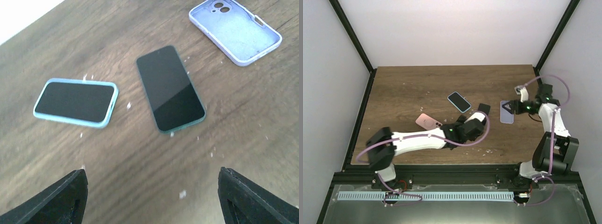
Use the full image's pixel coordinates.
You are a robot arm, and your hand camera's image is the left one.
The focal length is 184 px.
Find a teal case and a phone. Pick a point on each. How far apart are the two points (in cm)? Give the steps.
Teal case: pixel (75, 103), depth ≈ 30.5 cm
Phone: pixel (170, 95), depth ≈ 27.5 cm
Gap in the image plane ≈ 15.6 cm
Depth gap = 30.5 − 27.5 = 3.0 cm
Total distance = √(gap in the image plane² + depth gap²) = √(15.6² + 3.0²) = 15.9 cm
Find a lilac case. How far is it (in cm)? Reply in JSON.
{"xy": [236, 30], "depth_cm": 29.7}
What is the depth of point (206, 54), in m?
0.298
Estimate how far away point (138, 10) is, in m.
0.386
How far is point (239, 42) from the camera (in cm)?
28.7
